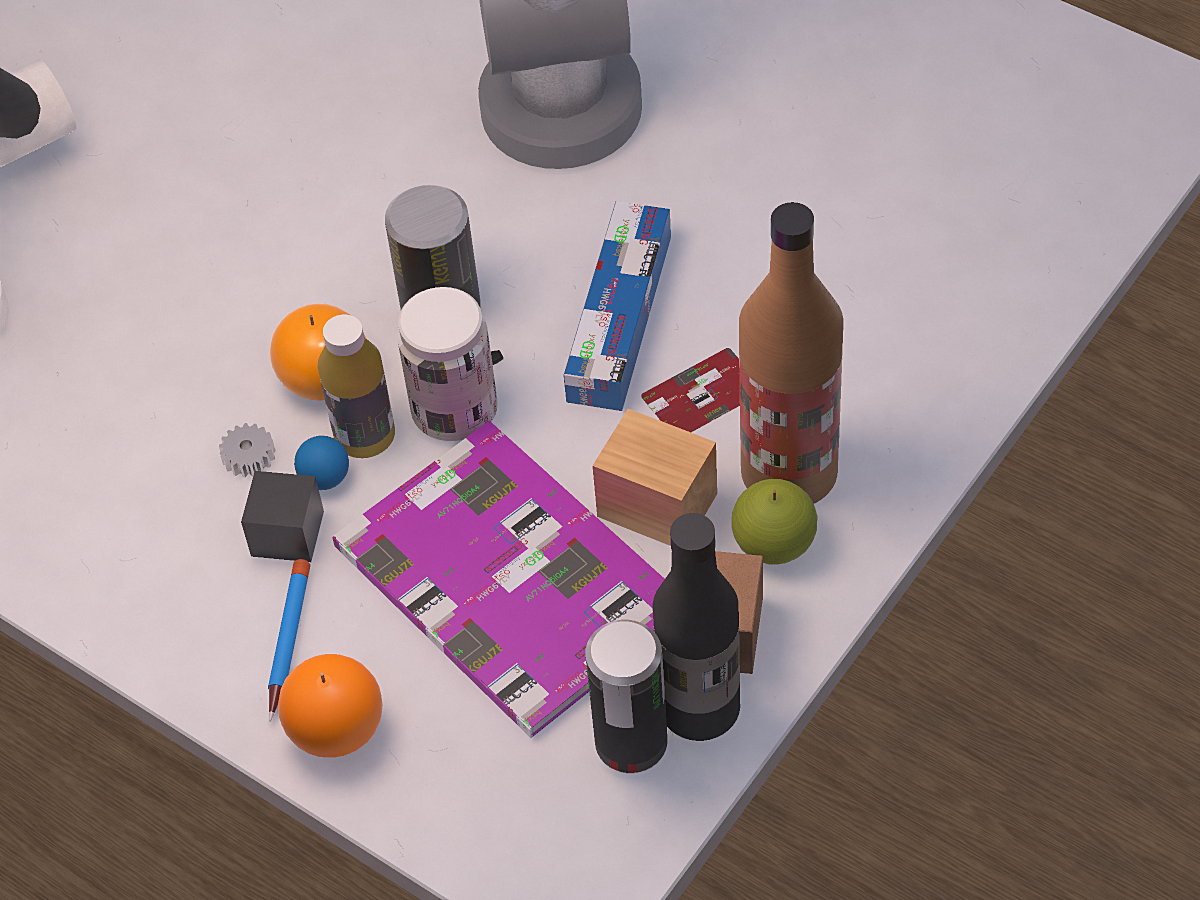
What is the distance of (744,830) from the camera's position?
287.2cm

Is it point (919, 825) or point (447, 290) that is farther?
point (919, 825)

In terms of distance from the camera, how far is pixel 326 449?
2.040m

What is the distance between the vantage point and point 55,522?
2.064m

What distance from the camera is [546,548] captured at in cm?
200.9

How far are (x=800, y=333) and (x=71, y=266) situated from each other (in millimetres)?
686

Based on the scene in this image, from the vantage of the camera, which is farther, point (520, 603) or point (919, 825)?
point (919, 825)

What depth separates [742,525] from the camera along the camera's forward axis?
77.68 inches

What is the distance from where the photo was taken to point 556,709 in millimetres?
1934

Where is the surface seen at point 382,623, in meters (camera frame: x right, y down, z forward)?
(-0.165, 0.132, 1.994)

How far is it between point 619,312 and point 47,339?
477mm

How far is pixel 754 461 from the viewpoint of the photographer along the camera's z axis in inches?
78.91

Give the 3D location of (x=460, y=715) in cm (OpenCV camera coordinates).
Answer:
(-10.3, 19.7, 194.4)

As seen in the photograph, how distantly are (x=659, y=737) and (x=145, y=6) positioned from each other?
0.917 m

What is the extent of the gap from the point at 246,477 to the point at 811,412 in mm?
462

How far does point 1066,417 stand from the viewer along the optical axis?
3.171m

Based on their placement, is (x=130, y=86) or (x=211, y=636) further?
(x=130, y=86)

